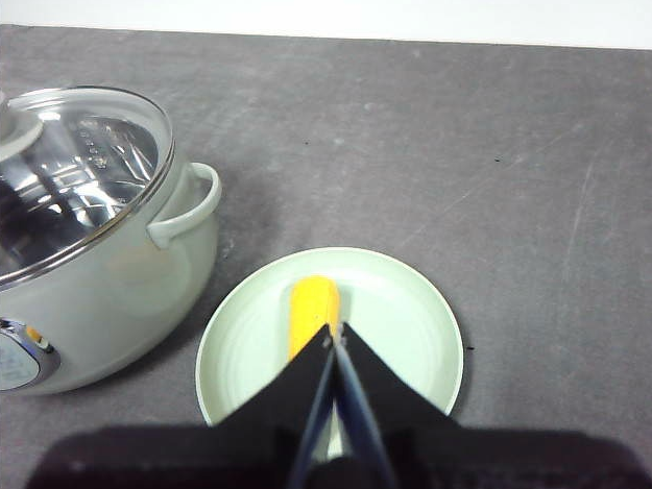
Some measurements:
Does the plate at (412, 309) lie farther from the camera than the surface at (538, 45)?
Answer:
No.
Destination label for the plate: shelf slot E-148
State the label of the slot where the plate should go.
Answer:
The plate should go to shelf slot E-148.
Between the corn at (312, 313) and the plate at (412, 309), how far is it (millimetres)?
Answer:
87 millimetres or so.
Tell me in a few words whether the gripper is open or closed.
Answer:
The gripper is closed.
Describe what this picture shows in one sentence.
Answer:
A dark gripper reaches over a pale green plate holding a yellow, corn-like object, with a light-coloured pot with a glass lid to the left on a grey surface.
What's the depth of the surface at (284, 471) in this frame (millimetres)?
Answer:
Estimated at 63 millimetres.
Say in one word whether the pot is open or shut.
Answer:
Shut
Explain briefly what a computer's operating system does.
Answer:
An operating system manages a computer's hardware and lets other programs run on it.
